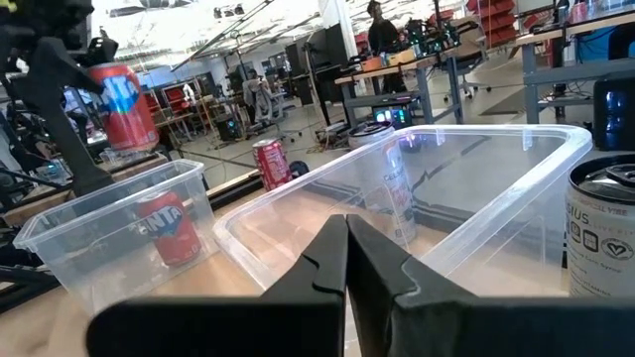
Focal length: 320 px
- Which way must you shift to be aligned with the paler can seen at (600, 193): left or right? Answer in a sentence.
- It's right for the paler can seen at (600, 193).
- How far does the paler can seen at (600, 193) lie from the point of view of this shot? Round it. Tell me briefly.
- Roughly 15 cm.
